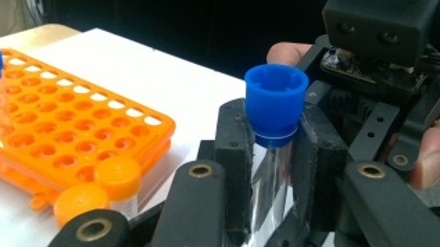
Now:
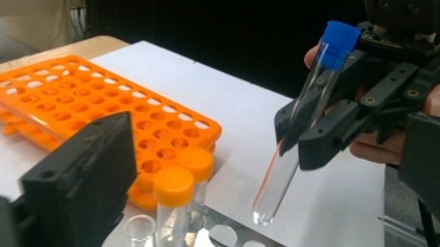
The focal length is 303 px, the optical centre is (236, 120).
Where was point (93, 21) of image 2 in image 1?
[51, 9]
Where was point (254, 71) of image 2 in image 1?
[225, 57]
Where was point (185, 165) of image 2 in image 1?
[102, 182]
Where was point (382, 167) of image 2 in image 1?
hidden
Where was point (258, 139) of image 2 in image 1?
hidden
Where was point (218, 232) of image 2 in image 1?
out of view
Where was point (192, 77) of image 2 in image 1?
[150, 66]
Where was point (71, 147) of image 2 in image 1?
on the gripper
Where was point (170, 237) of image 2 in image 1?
out of view
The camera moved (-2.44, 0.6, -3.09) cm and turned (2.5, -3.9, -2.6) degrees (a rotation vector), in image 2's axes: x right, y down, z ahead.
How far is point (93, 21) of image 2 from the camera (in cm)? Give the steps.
Match in image 1: (51, 9)
Lens distortion: small
With the camera's turn undone = (51, 9) rotated by (-2.5, 3.9, 2.6) degrees = (85, 20)
Disparity in x = 85 - 93 = -8 px, too small to triangulate
Depth ≈ 137.5 cm
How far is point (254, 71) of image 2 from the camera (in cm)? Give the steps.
Match in image 1: (225, 57)
Lens distortion: small
With the camera's turn undone = (225, 57) rotated by (-2.5, 3.9, 2.6) degrees = (248, 71)
Disparity in x = 248 - 254 = -6 px, too small to triangulate
Depth ≈ 118.4 cm
